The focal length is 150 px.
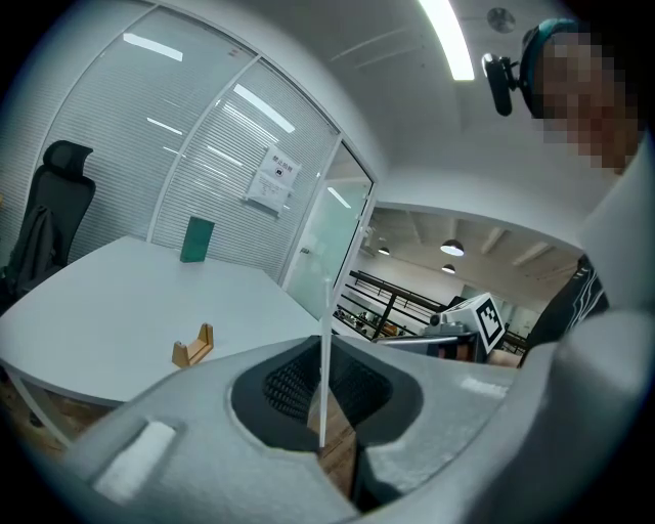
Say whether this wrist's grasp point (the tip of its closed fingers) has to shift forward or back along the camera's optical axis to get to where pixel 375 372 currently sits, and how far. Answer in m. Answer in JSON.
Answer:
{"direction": "back", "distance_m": 0.045}

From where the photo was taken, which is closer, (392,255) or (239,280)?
(239,280)

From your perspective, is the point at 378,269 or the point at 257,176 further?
the point at 378,269

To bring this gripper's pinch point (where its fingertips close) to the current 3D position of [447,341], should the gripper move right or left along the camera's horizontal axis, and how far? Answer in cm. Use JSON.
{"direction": "right", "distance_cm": 14.1}

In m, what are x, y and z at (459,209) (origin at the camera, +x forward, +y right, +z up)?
(1.492, 1.612, 0.623)

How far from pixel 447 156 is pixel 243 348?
120.37 inches

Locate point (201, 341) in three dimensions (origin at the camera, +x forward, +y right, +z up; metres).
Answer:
(0.285, -0.301, -0.195)

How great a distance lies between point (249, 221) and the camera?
113.7 cm

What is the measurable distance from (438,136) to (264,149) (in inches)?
107.81

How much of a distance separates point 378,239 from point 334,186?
189.89 inches

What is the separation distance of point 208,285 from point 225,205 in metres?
0.667

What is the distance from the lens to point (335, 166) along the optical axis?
5.462ft

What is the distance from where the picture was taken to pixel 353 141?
64.55 inches

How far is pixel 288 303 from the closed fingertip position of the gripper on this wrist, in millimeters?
749

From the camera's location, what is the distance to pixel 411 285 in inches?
214.09

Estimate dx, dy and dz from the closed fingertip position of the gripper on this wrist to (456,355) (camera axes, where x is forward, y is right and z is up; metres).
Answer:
(0.027, 0.150, -0.063)

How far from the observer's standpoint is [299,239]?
150.8 cm

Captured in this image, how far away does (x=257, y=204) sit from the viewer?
1141mm

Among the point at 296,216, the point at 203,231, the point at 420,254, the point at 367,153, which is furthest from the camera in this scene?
the point at 420,254

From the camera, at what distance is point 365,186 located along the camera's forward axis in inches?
85.68

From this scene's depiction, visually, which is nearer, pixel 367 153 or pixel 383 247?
pixel 367 153

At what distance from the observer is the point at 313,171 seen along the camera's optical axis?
141.1 cm

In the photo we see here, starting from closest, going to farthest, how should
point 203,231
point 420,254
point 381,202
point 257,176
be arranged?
point 203,231 → point 257,176 → point 381,202 → point 420,254

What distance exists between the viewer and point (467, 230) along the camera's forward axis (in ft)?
12.650

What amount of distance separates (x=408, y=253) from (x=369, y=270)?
175.4cm

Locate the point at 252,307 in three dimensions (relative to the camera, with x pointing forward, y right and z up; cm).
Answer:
(60.4, -31.5, -20.1)

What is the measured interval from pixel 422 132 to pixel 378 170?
1.220 m
